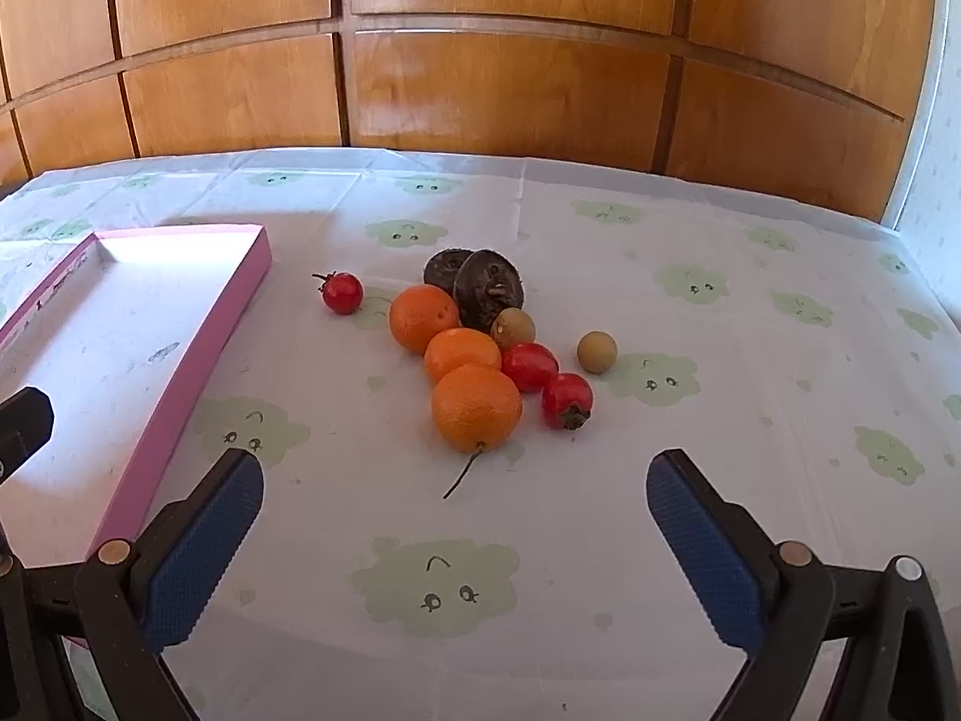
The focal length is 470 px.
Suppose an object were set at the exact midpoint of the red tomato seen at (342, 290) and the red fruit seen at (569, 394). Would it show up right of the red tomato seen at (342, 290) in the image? yes
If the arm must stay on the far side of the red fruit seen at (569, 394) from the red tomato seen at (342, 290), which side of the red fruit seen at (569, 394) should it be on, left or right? right
